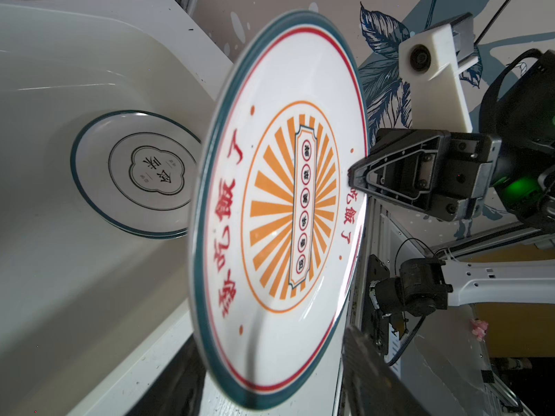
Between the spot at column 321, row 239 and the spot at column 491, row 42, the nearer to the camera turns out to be the spot at column 321, row 239.
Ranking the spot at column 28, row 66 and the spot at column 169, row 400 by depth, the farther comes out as the spot at column 28, row 66.
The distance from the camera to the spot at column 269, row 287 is 4.4 inches.
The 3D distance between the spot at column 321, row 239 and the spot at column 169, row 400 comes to 4.7 inches.
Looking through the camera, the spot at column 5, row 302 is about 8.1 inches away.
